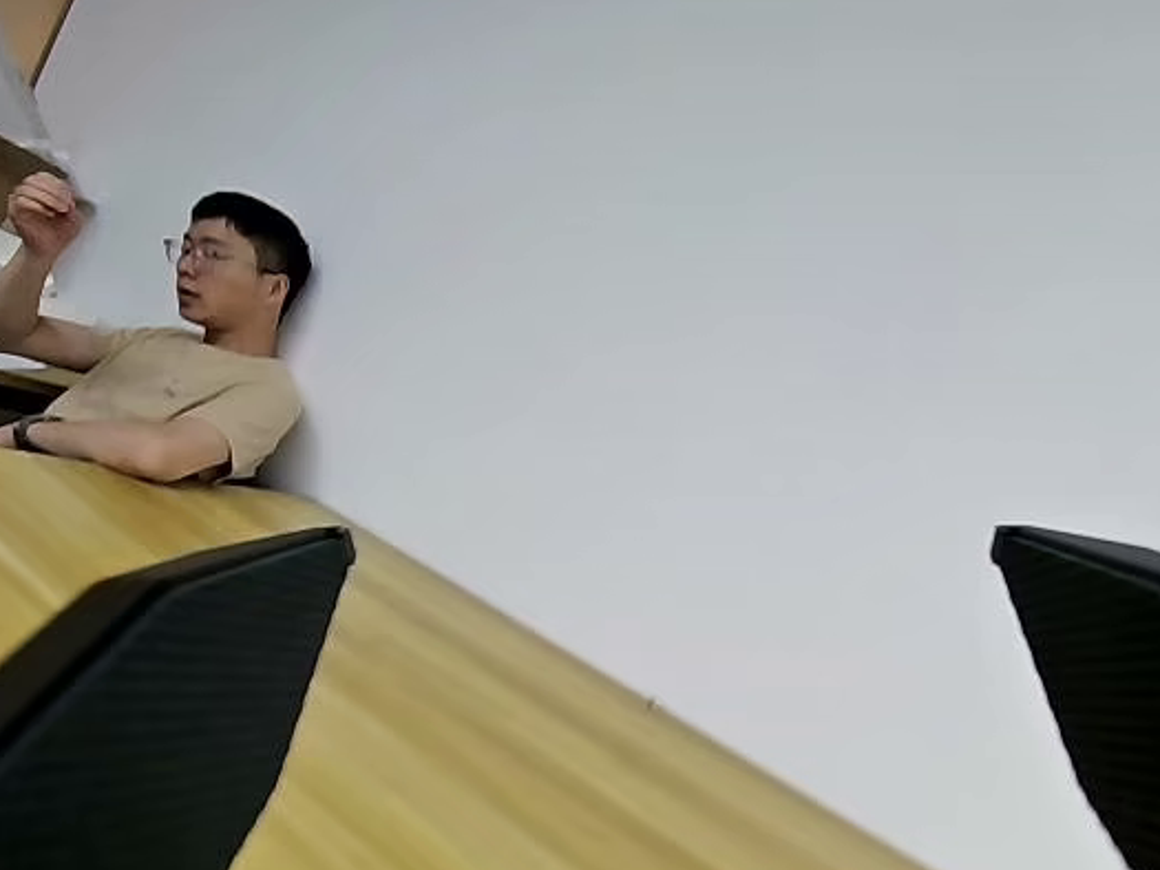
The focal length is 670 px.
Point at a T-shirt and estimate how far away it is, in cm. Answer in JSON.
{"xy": [157, 374], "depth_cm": 102.6}
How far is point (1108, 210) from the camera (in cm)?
70.9
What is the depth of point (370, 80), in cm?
112.3
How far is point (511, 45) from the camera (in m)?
1.03
